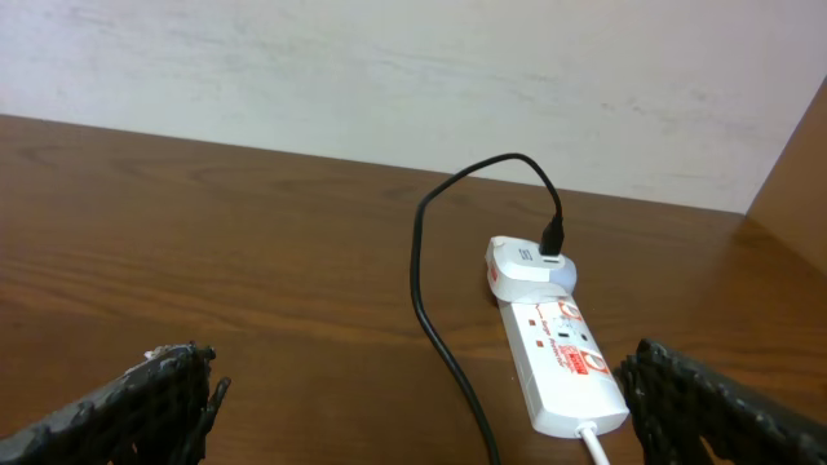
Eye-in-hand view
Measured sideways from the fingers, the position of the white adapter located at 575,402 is 104 millimetres right.
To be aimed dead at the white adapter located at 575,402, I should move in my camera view down.
